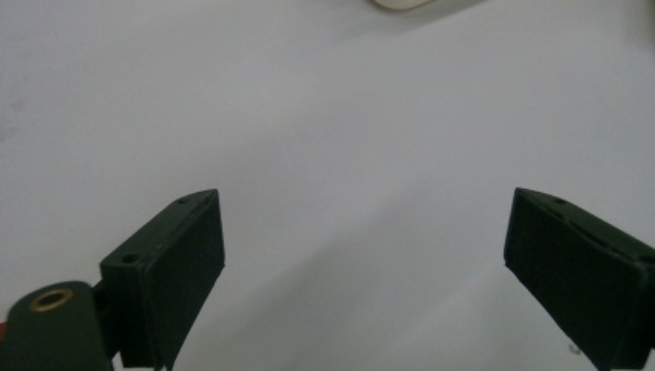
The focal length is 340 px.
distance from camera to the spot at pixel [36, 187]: 165 mm.
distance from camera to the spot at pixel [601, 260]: 66 mm.
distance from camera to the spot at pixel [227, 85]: 205 mm.
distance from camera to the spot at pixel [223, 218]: 157 mm.
